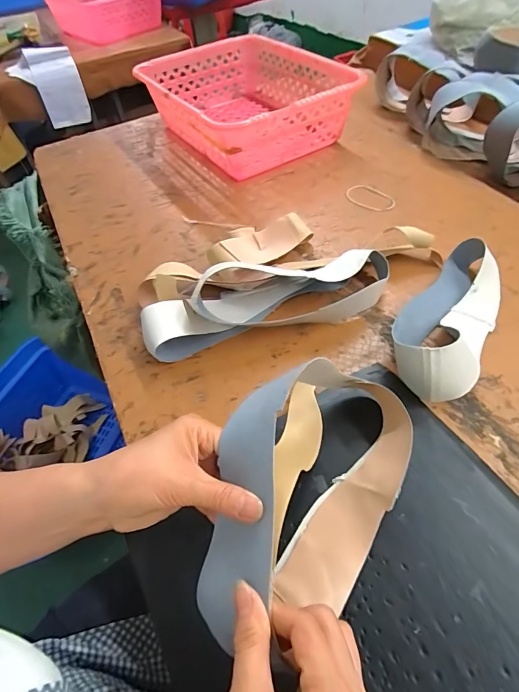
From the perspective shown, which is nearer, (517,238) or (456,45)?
(517,238)

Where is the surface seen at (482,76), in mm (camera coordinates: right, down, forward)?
(379, -457, 653)

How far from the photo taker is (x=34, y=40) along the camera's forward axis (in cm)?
122.0

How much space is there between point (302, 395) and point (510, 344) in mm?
257

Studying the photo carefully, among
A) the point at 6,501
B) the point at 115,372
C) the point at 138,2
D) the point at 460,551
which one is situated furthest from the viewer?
the point at 138,2

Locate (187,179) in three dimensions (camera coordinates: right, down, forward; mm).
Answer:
(-139, -323, 744)

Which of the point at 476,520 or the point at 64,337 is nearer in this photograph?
the point at 476,520

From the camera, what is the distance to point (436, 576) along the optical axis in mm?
304

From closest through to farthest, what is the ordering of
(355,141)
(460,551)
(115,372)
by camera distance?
(460,551) → (115,372) → (355,141)

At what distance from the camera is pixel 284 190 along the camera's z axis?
68.8cm

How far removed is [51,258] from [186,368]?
0.418 m

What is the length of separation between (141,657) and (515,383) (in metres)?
0.482

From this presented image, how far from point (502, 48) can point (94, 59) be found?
1.139m

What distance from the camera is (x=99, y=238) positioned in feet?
2.126

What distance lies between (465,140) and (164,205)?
0.607 m

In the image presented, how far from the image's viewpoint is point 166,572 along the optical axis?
0.819 metres

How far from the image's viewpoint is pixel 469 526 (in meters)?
0.323

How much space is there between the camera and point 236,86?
0.941 metres

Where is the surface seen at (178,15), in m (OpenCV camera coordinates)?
(-0.305, -1.249, 1.455)

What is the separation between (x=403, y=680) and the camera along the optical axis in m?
0.267

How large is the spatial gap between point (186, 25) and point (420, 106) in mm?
1165

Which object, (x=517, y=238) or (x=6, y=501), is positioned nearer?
(x=6, y=501)

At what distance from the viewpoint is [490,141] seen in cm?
64.0
